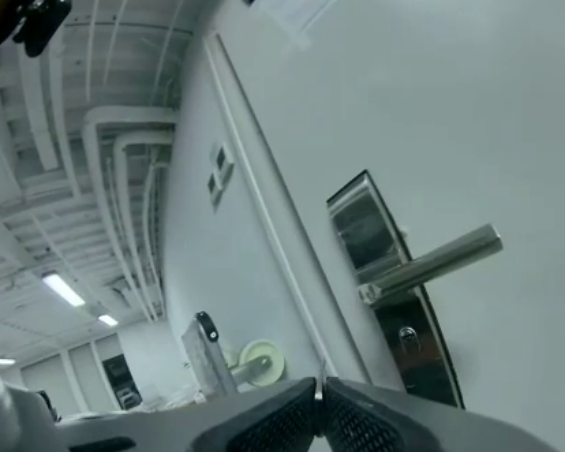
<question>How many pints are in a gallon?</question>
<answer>Eight pints</answer>
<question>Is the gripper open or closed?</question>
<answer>The gripper looks closed, with its fingers together.</answer>
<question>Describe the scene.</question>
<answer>A tilted view shows a pale door with a metal lever handle on a shiny plate that has a lock below the lever. Dark textured gripper fingers reach in from the bottom edge. Behind on the left is a large room with exposed white pipes and ceiling lights.</answer>
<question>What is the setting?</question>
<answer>Indoors, at a door in a large room</answer>
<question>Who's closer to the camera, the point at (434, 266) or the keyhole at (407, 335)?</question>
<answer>the point at (434, 266)</answer>
